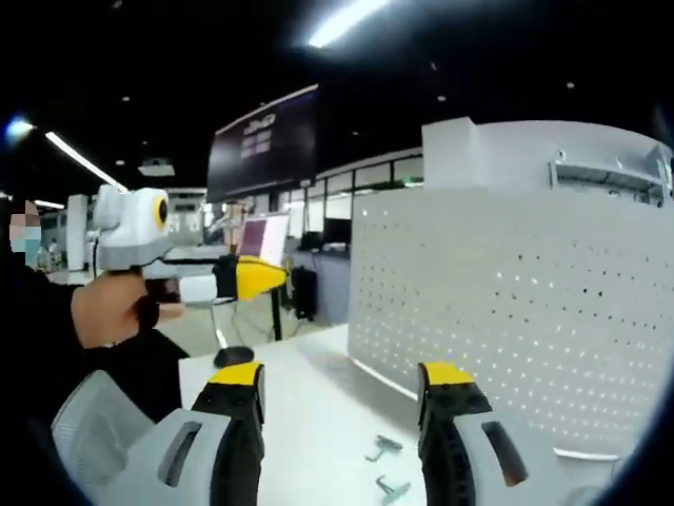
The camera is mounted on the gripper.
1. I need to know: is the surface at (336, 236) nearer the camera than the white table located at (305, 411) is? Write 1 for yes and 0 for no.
0
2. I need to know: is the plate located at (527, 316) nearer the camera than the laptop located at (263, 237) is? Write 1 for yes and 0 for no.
1
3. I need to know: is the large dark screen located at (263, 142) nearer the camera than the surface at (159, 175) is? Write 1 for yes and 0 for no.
1
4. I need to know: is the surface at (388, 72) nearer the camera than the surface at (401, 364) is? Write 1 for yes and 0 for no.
0
